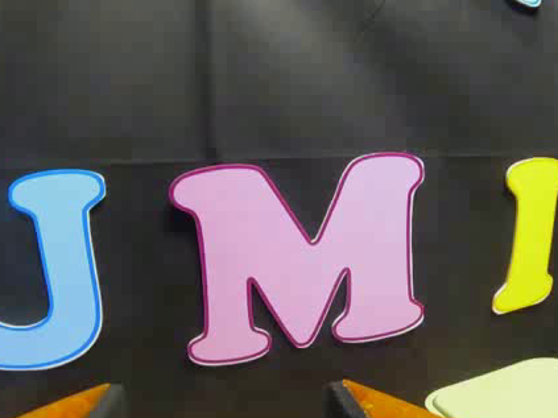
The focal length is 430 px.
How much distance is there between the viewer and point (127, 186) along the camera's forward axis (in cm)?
48.2

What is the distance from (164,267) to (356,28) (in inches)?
18.80

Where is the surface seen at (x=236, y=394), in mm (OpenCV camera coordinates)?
(-52, 303, 550)

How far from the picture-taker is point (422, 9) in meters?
0.603

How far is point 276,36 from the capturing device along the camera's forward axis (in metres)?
0.541

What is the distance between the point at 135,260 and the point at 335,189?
0.888 feet

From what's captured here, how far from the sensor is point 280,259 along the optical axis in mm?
523

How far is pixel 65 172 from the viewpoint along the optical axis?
45.7cm

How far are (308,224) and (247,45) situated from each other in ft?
0.927

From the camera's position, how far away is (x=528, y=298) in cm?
62.1

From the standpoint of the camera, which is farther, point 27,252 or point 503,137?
point 503,137

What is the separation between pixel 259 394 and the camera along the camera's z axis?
558mm

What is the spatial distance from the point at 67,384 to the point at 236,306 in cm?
27.3

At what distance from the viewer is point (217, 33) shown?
522mm

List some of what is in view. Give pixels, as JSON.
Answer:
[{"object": "bin", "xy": [540, 404]}]

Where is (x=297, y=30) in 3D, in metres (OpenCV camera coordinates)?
(0.033, -0.285, 0.551)
